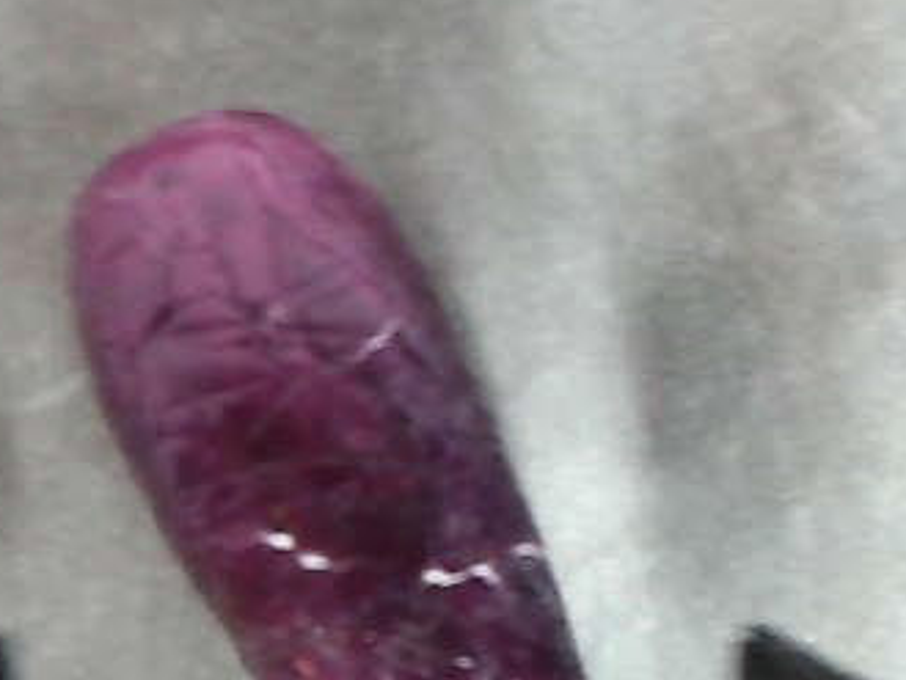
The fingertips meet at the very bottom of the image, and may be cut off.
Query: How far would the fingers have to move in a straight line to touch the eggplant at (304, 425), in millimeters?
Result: 28
